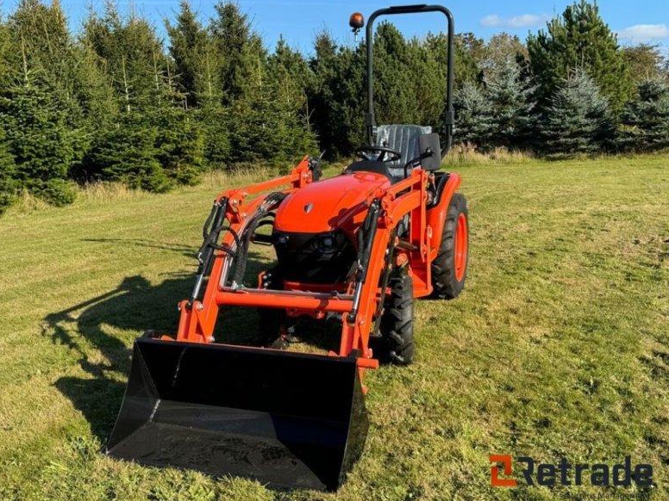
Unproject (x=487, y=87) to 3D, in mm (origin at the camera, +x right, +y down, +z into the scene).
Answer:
(5161, -5510, 20885)

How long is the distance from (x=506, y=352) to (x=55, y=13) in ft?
61.7

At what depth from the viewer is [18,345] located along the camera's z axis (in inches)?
183

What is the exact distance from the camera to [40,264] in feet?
25.0

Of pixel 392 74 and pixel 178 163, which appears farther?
pixel 392 74

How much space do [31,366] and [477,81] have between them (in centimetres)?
2217

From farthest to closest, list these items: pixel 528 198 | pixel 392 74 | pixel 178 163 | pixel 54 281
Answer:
1. pixel 392 74
2. pixel 178 163
3. pixel 528 198
4. pixel 54 281

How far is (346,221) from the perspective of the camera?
373cm

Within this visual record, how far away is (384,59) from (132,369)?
1799 cm

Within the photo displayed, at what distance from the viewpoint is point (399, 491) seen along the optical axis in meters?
2.65

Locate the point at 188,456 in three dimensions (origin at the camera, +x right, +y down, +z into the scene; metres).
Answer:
(-0.69, 0.97, 2.91)

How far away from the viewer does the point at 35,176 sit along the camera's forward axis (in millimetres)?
12697

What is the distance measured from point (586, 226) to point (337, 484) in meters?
6.69

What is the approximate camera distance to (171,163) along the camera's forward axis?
16.0 metres

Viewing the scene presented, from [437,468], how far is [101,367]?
2402mm

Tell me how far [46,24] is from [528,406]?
1906cm

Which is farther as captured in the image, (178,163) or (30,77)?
(178,163)

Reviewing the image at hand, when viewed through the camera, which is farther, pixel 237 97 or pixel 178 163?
pixel 237 97

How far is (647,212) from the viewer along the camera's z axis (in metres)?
9.01

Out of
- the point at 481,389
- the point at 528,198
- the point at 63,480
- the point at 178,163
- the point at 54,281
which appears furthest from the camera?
the point at 178,163

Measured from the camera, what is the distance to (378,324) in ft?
11.3

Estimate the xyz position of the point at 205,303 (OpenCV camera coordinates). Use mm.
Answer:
(-714, 294, 3434)

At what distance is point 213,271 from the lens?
3.56 metres
